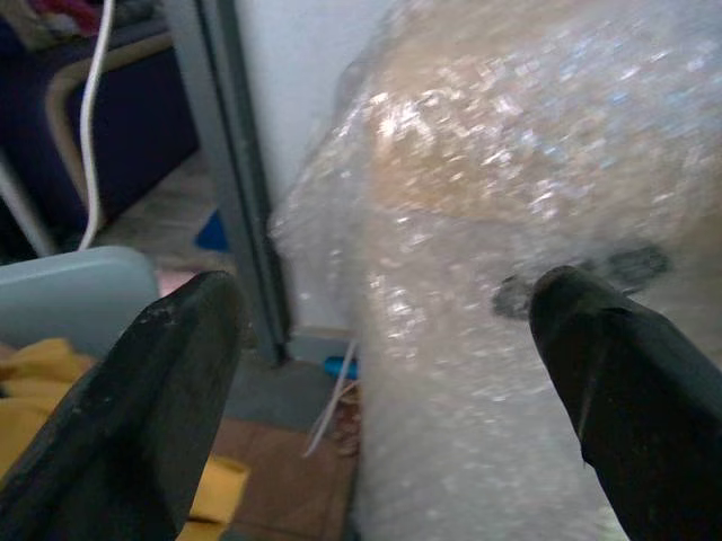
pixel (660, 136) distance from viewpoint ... 5.1 inches.
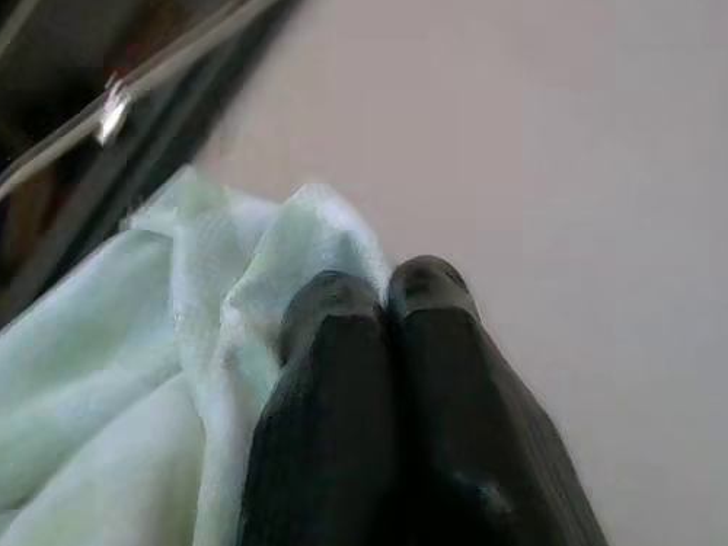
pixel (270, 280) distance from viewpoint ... 3.8 inches.
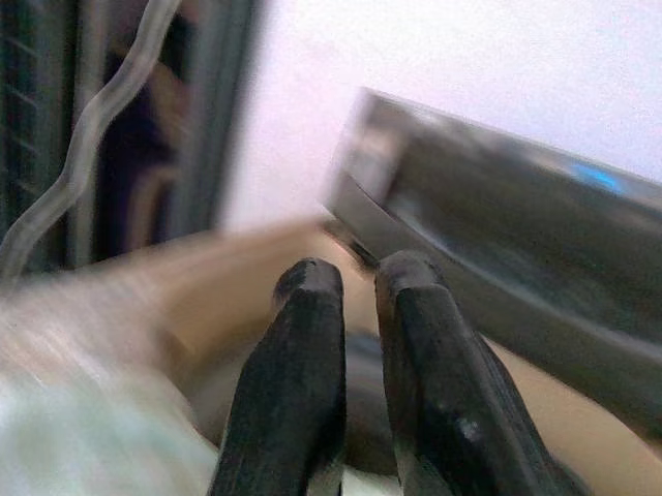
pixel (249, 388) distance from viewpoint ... 2.4 inches.
